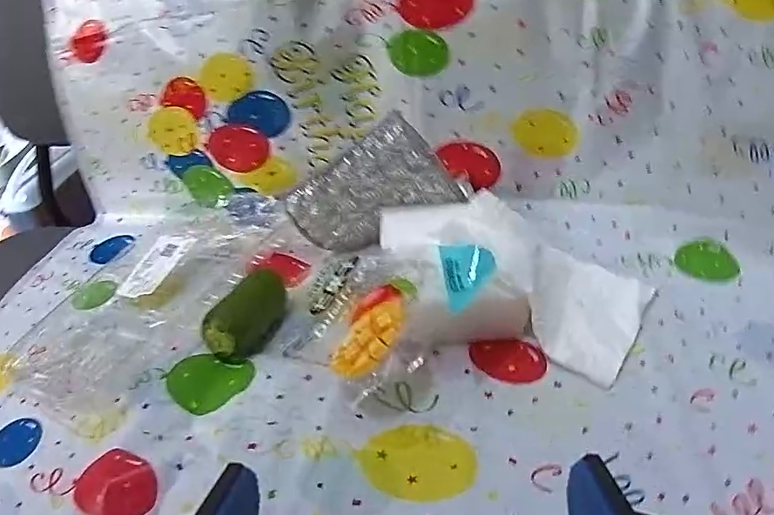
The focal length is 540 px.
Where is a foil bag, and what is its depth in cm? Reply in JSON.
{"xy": [369, 185], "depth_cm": 31.4}
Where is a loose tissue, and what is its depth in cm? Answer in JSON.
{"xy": [586, 317], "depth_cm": 30.1}
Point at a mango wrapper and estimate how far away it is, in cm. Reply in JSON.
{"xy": [373, 334], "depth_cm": 23.9}
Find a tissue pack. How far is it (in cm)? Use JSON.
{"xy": [463, 282], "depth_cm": 25.1}
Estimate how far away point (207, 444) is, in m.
0.236
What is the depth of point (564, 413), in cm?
25.0
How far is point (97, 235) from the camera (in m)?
0.433
